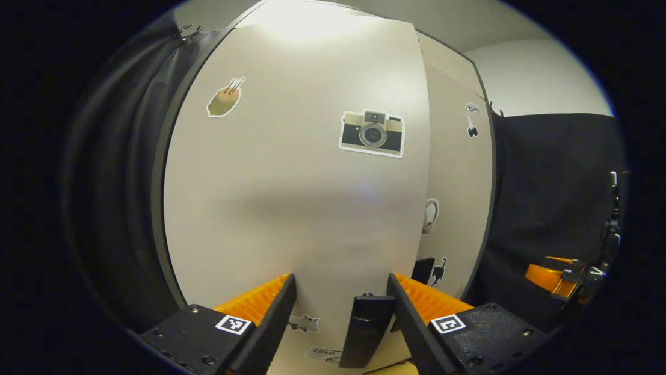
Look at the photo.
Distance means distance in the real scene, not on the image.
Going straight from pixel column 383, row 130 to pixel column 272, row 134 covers 8.1 cm.
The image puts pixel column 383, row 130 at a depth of 13.4 cm.
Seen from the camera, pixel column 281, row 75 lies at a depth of 12.8 cm.
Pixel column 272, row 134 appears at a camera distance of 12.8 cm.
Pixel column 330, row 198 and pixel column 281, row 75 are 11.9 cm apart.
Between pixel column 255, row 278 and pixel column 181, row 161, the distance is 12.4 cm.
